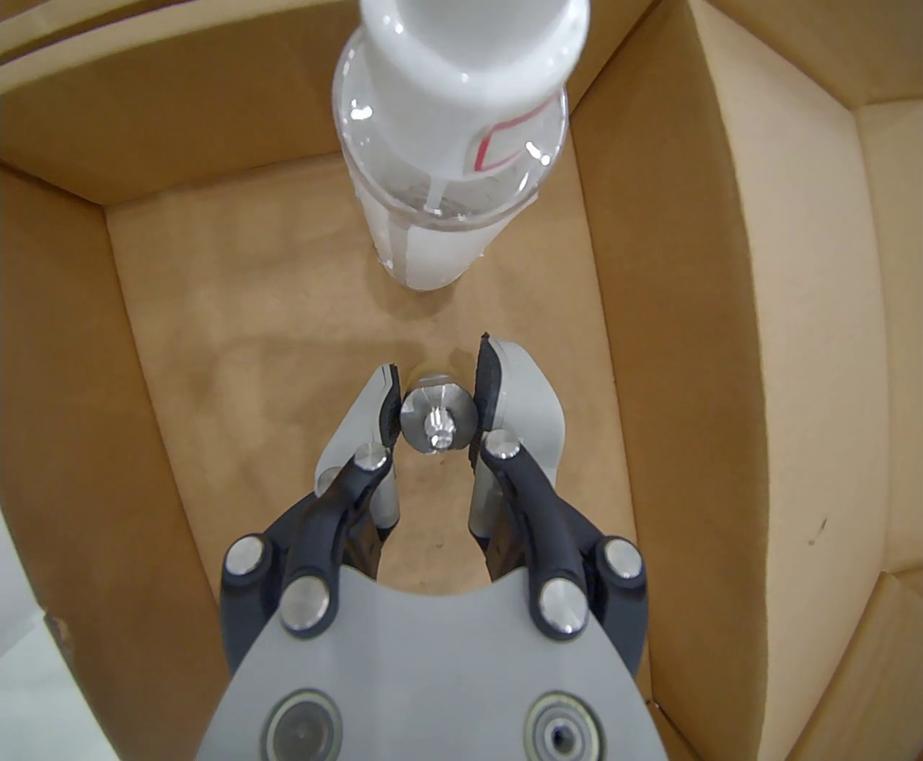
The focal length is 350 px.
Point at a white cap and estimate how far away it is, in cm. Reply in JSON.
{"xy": [461, 96], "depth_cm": 3.7}
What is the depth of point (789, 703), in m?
0.120
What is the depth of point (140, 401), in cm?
13.7
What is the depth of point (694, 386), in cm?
12.1
